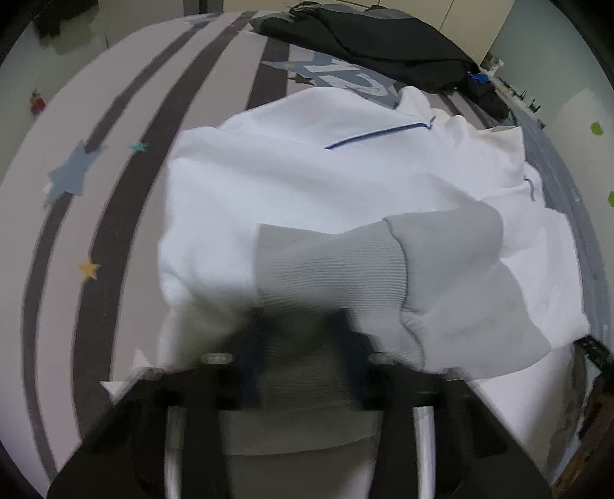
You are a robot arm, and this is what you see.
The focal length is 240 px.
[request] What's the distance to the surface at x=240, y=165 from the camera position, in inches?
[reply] It's 6 in away.
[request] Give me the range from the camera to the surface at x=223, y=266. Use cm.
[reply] 12 cm.
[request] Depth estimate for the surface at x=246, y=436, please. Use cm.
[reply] Approximately 10 cm.
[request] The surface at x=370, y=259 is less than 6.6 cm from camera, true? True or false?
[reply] false
